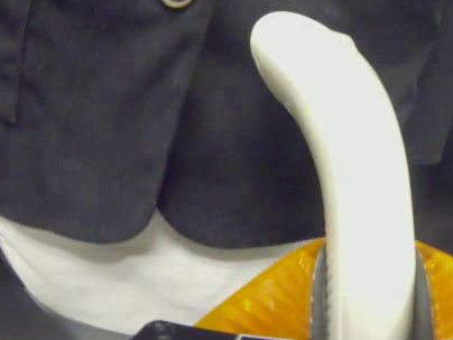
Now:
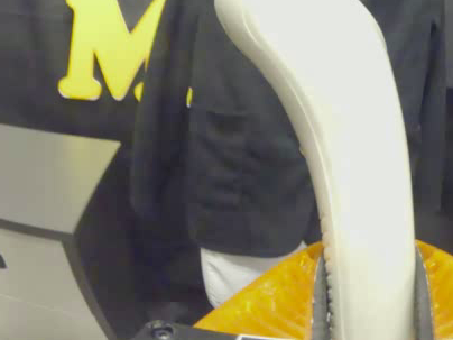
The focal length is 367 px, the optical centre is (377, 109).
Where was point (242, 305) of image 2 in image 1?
on the gripper
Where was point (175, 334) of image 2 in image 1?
on the gripper
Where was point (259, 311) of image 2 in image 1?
on the gripper
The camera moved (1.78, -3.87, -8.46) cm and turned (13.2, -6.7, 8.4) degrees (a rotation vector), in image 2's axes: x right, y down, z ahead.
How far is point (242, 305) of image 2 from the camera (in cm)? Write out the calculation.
Same point in image 1: it moves with the camera, so can't triangulate
Estimated depth ≈ 8.7 cm
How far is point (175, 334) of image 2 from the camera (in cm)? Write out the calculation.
Same point in image 1: it moves with the camera, so can't triangulate
Estimated depth ≈ 6.0 cm
